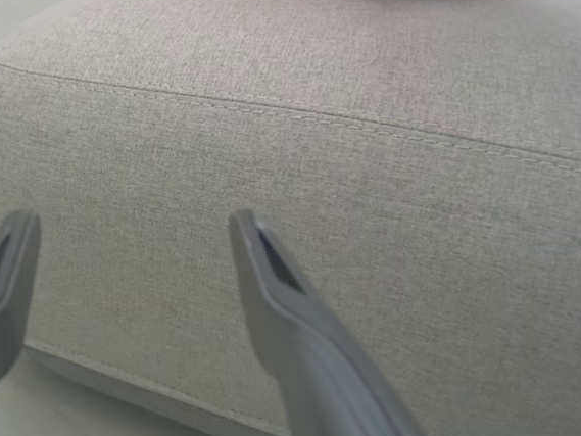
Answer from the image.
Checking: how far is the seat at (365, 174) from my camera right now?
That's 10.1 in.
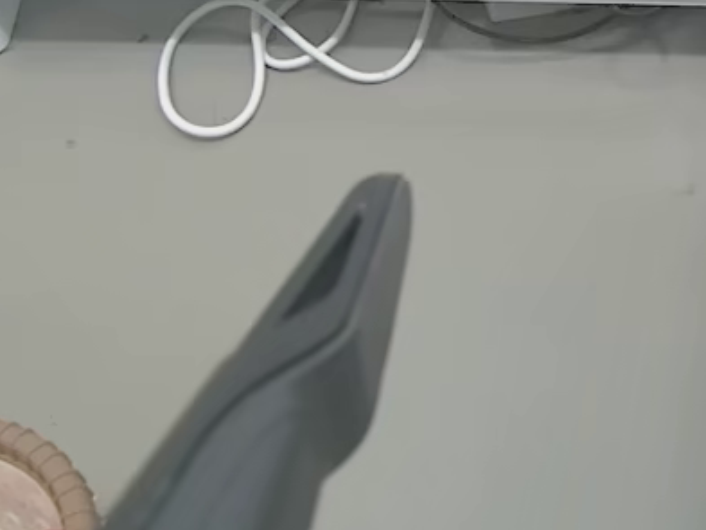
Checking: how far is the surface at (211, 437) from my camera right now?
That's 3.1 in.
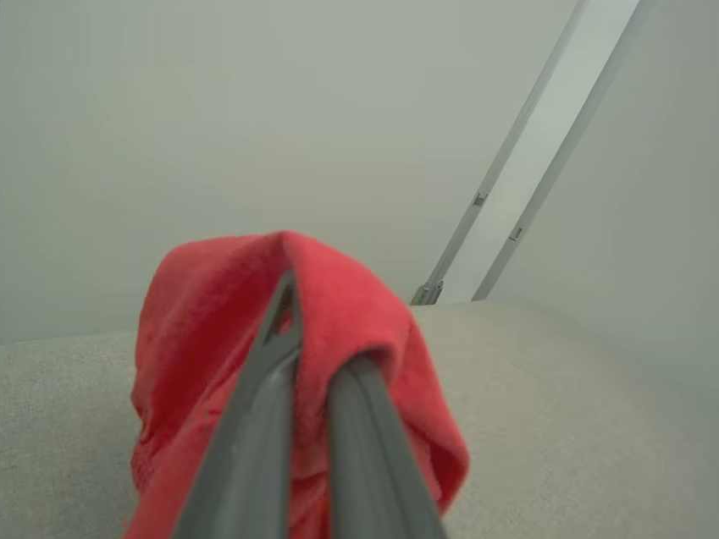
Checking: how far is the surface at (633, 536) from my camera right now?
That's 14.0 in.
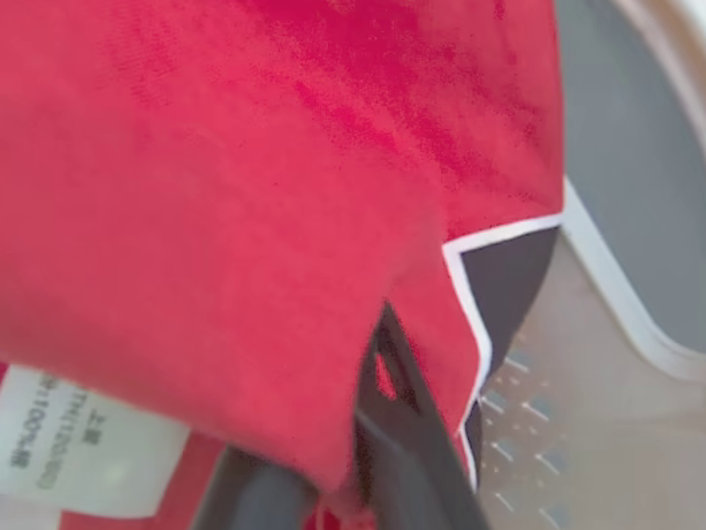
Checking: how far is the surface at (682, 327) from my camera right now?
That's 12.8 in.
